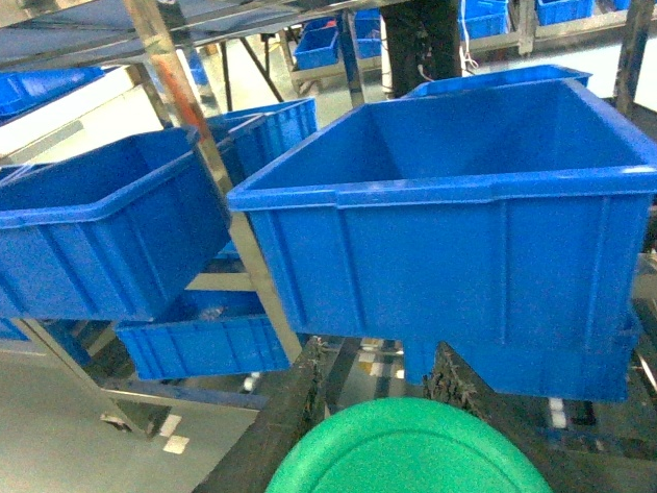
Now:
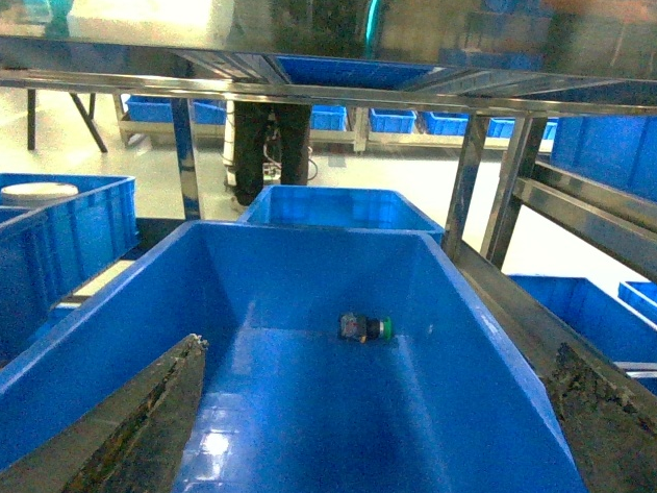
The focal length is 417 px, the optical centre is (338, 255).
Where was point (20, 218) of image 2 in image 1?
[248, 122]
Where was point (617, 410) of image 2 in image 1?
on the gripper
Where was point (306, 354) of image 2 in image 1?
hidden
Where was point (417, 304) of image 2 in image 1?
[560, 142]
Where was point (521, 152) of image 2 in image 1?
out of view
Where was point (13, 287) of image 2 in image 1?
[253, 168]
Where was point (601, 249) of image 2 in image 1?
out of view
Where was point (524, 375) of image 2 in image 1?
[620, 124]
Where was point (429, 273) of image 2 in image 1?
[568, 106]
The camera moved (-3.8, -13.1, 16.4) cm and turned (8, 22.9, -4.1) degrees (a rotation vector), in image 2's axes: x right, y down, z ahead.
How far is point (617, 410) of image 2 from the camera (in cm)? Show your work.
Match in image 1: it moves with the camera, so can't triangulate
Depth ≈ 7.7 cm
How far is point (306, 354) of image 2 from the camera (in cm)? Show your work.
Match in image 1: hidden, so can't triangulate
Depth ≈ 59.1 cm
